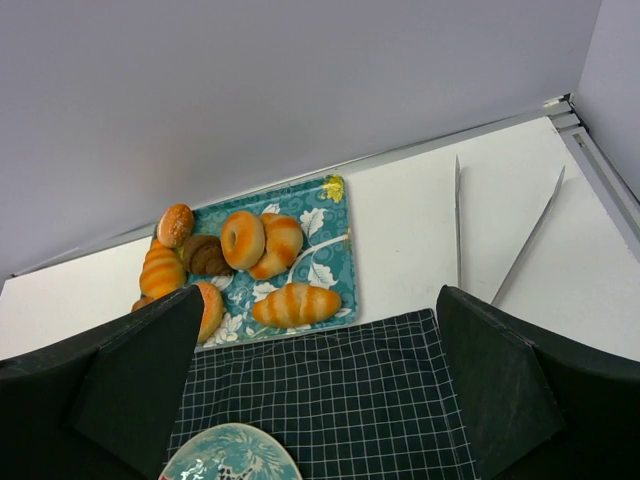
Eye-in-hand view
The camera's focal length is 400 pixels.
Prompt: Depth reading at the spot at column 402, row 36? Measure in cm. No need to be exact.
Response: 51

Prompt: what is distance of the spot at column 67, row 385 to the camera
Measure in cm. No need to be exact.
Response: 7

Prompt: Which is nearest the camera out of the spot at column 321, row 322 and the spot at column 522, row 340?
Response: spot at column 522, row 340

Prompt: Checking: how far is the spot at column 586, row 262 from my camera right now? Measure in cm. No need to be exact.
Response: 48

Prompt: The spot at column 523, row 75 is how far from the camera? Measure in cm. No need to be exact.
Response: 58

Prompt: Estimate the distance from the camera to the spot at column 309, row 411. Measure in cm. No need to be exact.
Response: 50

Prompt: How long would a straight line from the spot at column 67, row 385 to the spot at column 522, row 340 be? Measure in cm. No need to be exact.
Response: 9

